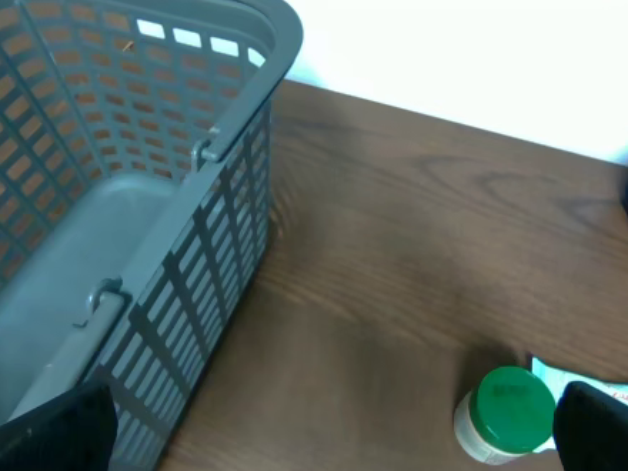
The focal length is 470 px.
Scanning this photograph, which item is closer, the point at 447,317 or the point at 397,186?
the point at 447,317

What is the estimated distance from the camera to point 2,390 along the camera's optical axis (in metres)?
0.446

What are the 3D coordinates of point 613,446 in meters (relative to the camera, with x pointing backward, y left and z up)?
(-0.074, -0.050, -0.035)

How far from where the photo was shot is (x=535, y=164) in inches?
24.60

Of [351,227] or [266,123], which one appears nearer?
[266,123]

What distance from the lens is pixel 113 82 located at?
458mm

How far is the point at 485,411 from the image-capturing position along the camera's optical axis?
1.200 ft

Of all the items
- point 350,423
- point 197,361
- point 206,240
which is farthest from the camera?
point 350,423

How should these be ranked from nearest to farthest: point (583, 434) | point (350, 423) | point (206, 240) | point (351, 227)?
point (583, 434)
point (206, 240)
point (350, 423)
point (351, 227)

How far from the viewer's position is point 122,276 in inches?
8.66

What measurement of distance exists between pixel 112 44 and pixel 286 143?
276mm

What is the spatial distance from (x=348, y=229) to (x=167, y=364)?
0.967 ft

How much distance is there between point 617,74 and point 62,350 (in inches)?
24.62

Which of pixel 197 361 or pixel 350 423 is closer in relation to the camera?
pixel 197 361

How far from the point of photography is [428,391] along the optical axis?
457mm

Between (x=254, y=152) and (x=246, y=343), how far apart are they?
0.734 ft

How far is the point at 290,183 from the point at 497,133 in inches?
12.20

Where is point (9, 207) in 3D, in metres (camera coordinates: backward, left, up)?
(-0.461, 0.297, 0.027)

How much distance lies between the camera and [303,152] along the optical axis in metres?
0.643

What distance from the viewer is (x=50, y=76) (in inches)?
17.73

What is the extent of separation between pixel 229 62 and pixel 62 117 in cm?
21.1

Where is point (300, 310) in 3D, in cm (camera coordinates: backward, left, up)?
(-51.0, 1.4, -8.2)

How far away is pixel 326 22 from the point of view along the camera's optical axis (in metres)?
0.635
